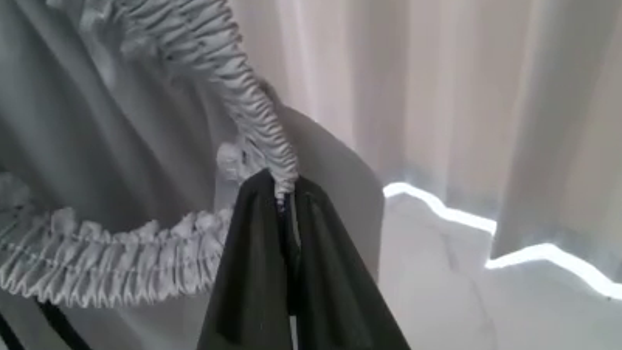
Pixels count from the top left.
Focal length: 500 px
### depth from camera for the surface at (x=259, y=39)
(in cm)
151.4cm or so.

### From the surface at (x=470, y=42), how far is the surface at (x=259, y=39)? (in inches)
I get 25.0in.

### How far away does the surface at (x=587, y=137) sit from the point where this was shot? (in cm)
Close to 108.7cm.

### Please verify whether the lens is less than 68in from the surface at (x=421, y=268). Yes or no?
yes

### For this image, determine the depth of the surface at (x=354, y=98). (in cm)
I'd estimate 134.0cm.

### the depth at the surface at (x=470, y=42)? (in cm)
112.4cm or so.

